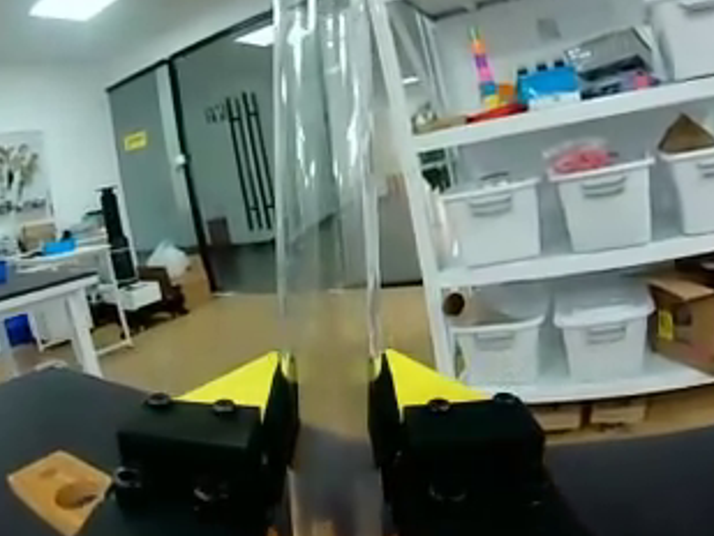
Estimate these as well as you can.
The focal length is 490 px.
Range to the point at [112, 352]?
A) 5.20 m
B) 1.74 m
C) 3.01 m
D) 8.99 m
C) 3.01 m
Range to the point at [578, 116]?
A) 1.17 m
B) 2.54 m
A) 1.17 m
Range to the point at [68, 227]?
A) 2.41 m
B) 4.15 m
B) 4.15 m
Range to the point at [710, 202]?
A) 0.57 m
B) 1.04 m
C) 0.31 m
B) 1.04 m
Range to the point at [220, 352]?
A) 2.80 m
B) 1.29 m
A) 2.80 m
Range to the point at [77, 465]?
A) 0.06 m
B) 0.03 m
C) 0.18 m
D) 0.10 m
C) 0.18 m
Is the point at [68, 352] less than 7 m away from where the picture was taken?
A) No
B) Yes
B) Yes
